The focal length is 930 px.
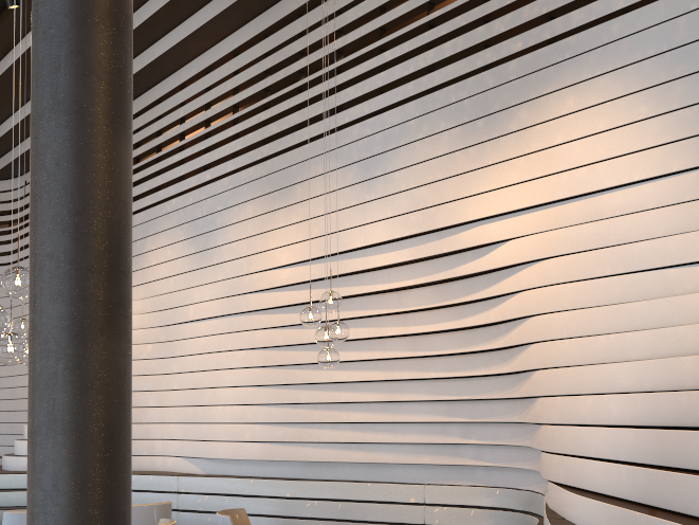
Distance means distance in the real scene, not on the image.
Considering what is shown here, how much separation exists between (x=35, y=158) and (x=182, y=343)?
6.68 m

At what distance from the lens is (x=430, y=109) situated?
7.15m

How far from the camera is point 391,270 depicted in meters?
7.56

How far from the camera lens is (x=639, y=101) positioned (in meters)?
5.67

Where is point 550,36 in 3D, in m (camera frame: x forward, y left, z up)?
(6.28, -1.32, 1.47)

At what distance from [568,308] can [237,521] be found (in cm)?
330

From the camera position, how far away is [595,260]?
5.79 m

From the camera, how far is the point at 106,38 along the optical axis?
3541 millimetres

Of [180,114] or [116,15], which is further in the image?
[180,114]

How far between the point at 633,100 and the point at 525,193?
0.96 m

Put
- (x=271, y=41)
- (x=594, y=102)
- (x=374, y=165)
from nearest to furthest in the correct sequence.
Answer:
(x=594, y=102) < (x=374, y=165) < (x=271, y=41)

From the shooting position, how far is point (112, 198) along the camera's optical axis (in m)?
3.47

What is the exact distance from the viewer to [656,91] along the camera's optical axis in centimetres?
558

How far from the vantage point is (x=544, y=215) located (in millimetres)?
6202

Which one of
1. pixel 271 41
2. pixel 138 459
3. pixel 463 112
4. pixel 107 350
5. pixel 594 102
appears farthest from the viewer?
pixel 138 459

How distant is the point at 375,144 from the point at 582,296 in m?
2.48

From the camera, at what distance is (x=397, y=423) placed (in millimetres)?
7986

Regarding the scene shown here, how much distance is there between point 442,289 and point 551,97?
172cm

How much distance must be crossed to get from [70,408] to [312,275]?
5.04 m

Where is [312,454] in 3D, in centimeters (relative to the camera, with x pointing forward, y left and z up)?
(851, 34, -178)

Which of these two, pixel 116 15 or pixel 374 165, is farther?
pixel 374 165

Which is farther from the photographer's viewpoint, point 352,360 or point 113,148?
point 352,360

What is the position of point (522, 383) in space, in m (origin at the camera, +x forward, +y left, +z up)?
(6.49, -1.22, -0.85)
